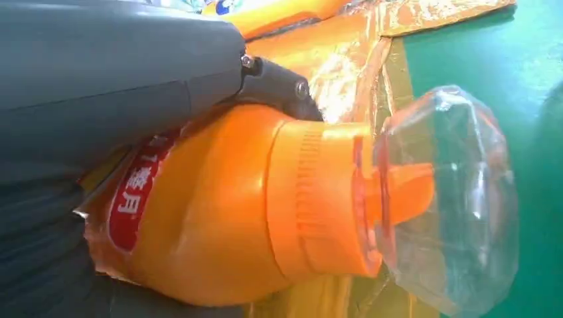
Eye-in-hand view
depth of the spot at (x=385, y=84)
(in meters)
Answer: roughly 0.214 meters
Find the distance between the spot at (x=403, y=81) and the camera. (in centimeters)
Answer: roughly 21.1 centimeters
